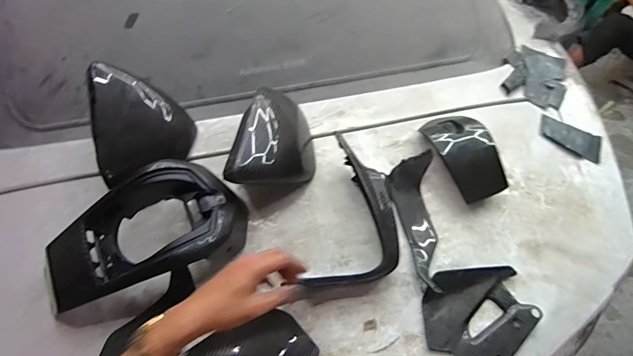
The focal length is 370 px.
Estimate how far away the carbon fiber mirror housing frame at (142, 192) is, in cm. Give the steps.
Opposite edges: (48, 271), (247, 207)
Physical size ≈ 31.1 cm
Size in pixels = sqrt((247 - 48)^2 + (271 - 207)^2) = 209 px
Distance = focal length * physical size / size in pixels = 370 * 31.1 / 209 = 55.1 cm
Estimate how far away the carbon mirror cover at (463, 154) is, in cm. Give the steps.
Opposite edges: (443, 117), (495, 194)
Physical size ≈ 17.4 cm
Size in pixels = sqrt((495 - 443)^2 + (194 - 117)^2) = 93 px
Distance = focal length * physical size / size in pixels = 370 * 17.4 / 93 = 69.2 cm
